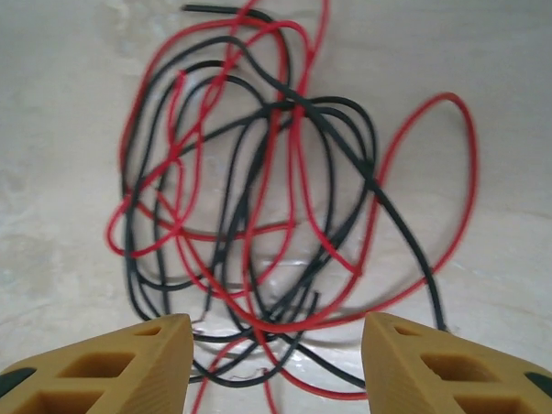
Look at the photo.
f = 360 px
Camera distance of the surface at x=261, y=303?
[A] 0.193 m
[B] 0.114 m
A
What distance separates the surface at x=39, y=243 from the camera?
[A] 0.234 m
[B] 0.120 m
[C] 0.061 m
A
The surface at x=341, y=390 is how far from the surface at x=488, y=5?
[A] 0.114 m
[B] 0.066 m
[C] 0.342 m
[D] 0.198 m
D
